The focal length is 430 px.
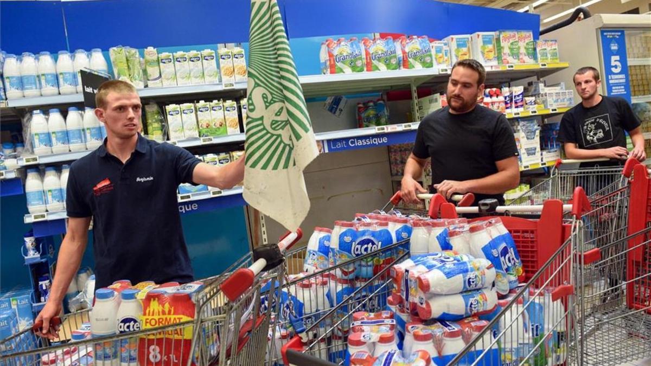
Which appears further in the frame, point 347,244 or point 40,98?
point 40,98

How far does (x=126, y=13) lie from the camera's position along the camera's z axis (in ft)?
10.8

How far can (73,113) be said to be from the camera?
274 cm

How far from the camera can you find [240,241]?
3.75 metres

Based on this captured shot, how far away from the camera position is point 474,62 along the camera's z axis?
92.8 inches

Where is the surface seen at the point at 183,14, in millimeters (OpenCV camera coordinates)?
(-1138, -1354, 3465)

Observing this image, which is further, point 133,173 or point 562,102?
point 562,102

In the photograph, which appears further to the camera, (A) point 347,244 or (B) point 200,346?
(A) point 347,244

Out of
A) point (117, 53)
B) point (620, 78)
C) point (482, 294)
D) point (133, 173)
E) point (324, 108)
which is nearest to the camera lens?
point (482, 294)

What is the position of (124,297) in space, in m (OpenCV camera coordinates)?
(-0.49, 0.28, 1.05)

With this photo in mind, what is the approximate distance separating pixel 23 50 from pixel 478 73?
3.11 metres

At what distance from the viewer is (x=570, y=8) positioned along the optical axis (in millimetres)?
12031

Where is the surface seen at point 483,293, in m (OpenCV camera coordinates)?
(0.43, 0.30, 1.17)

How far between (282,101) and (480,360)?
834 millimetres

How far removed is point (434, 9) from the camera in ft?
14.5

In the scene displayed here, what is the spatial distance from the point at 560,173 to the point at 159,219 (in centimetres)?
278

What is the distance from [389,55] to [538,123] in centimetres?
233

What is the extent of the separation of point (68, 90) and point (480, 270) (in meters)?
2.74

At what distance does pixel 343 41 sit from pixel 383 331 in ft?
8.98

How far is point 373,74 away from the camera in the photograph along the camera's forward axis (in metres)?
3.40

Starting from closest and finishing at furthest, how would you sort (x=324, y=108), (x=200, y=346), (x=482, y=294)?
(x=200, y=346) → (x=482, y=294) → (x=324, y=108)

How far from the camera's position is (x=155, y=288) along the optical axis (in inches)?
43.3

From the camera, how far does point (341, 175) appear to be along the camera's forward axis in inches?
169
